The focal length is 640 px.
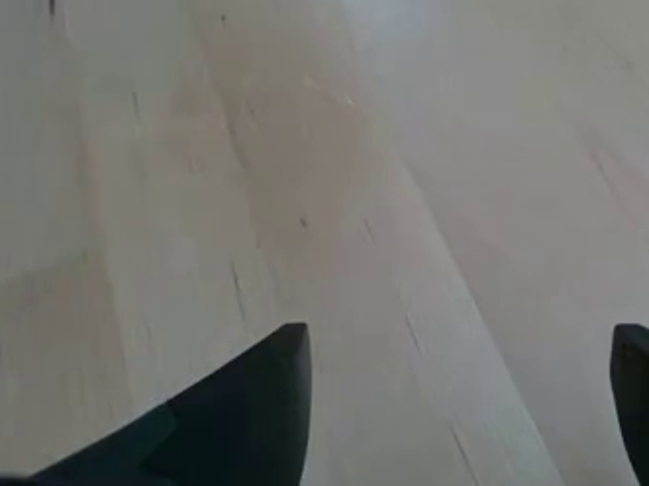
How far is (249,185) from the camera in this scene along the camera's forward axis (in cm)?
19.7

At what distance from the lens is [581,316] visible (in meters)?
0.150

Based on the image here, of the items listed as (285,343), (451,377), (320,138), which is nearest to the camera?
(285,343)

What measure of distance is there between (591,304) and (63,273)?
0.500ft

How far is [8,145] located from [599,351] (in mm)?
204

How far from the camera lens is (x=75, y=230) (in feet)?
0.684

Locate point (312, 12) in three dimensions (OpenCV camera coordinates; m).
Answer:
(-0.003, -0.080, 0.224)

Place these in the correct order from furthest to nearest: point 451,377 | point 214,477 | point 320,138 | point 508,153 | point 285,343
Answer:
point 320,138 → point 508,153 → point 451,377 → point 285,343 → point 214,477

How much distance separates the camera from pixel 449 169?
0.588 feet

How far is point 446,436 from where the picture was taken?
147 millimetres

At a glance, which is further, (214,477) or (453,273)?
(453,273)

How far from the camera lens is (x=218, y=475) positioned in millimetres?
66

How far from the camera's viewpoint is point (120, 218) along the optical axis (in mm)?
205

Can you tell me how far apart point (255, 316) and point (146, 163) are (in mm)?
70

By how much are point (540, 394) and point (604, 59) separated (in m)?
0.103

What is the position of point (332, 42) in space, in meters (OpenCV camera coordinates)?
(0.003, -0.067, 0.215)

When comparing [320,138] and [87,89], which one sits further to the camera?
[87,89]

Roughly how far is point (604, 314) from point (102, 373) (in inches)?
5.26

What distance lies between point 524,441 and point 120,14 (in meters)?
0.211

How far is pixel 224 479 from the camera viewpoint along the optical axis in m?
0.068

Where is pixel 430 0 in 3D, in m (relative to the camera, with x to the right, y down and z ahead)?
(0.036, -0.081, 0.211)

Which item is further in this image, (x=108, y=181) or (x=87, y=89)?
(x=87, y=89)

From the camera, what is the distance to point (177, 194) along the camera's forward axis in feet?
0.666
